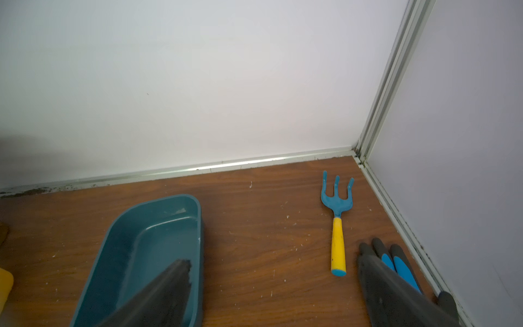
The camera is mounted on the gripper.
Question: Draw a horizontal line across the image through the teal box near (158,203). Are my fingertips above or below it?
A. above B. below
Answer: B.

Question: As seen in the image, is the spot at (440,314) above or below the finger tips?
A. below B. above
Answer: A.

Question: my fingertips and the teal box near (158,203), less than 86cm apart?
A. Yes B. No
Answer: A.

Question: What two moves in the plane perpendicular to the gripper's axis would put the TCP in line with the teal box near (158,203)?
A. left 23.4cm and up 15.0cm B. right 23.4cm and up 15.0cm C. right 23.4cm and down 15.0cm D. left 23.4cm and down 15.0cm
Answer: D.

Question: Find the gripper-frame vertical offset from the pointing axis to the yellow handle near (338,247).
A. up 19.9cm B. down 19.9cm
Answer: B.

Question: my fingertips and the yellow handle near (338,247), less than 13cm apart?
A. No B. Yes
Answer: A.

